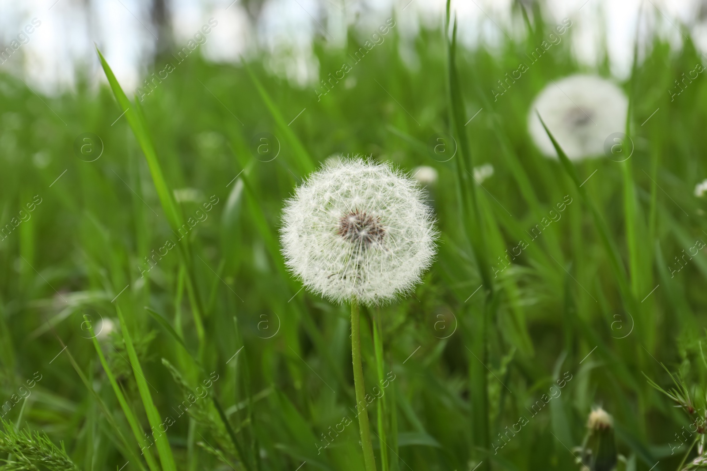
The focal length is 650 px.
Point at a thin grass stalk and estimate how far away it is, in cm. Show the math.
Position in the image: (160, 187)
Edge pixels: (96, 47), (202, 348)
Size in pixels = sqrt((202 - 96)^2 + (348 - 47)^2) = 319 px
Real size: about 10.6 cm
Depth = focal length * real size / size in pixels = 650 * 10.6 / 319 = 21.6 cm
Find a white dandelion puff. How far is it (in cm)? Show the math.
Position in the image: (359, 232)
Edge pixels: (283, 220), (435, 245)
Size in pixels = sqrt((435 - 283)^2 + (245 - 220)^2) = 154 px
Real size: about 4.2 cm
Depth = focal length * real size / size in pixels = 650 * 4.2 / 154 = 17.7 cm
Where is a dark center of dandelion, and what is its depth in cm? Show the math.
Position in the image: (360, 229)
Edge pixels: (339, 223), (385, 234)
Size in pixels = sqrt((385 - 339)^2 + (234 - 223)^2) = 47 px
Real size: about 1.3 cm
Depth = focal length * real size / size in pixels = 650 * 1.3 / 47 = 18.0 cm
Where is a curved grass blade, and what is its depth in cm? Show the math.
Position in the image: (598, 224)
Edge pixels: (539, 113), (638, 310)
Size in pixels = sqrt((638 - 539)^2 + (310 - 113)^2) = 220 px
Real size: about 7.8 cm
Depth = focal length * real size / size in pixels = 650 * 7.8 / 220 = 23.0 cm
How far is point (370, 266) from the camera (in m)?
0.17
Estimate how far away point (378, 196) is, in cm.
17.9
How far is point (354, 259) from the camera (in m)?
0.17
